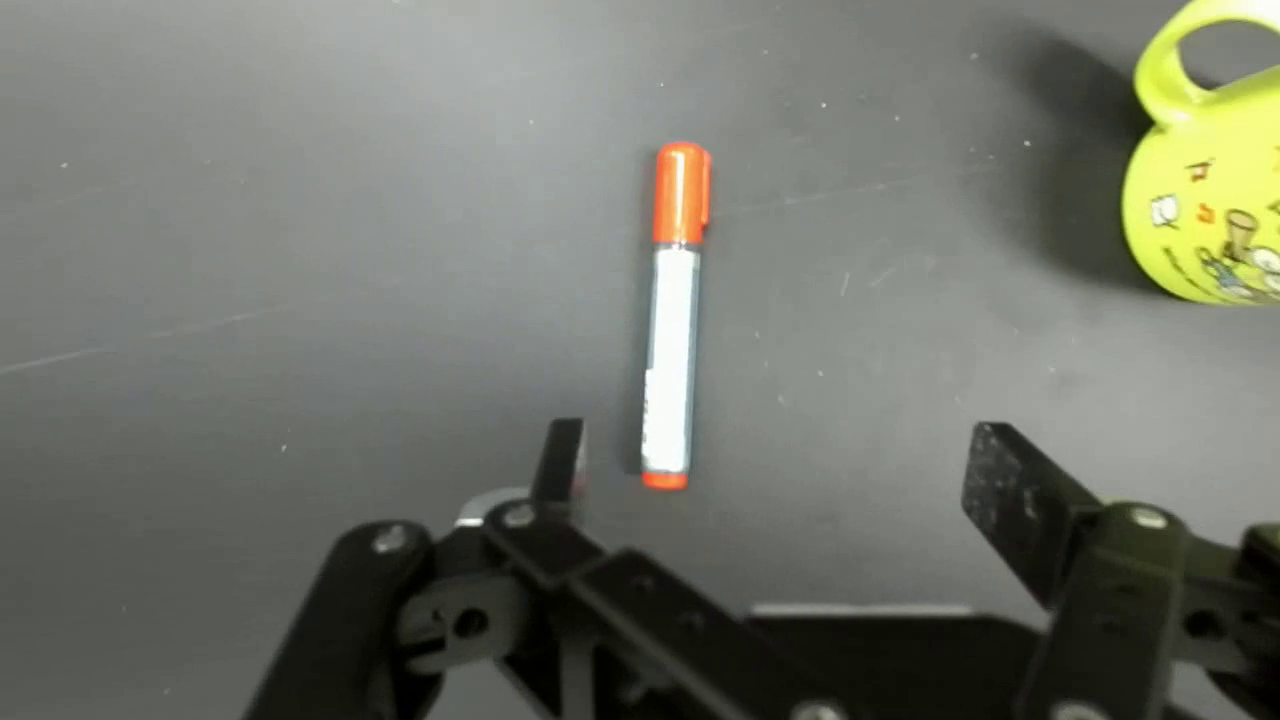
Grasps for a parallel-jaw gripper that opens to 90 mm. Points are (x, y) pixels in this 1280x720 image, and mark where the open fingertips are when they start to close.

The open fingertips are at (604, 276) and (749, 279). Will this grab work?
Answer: Yes

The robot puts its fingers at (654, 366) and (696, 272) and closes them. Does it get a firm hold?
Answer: No

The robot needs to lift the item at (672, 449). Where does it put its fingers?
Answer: [[624, 316], [726, 322]]

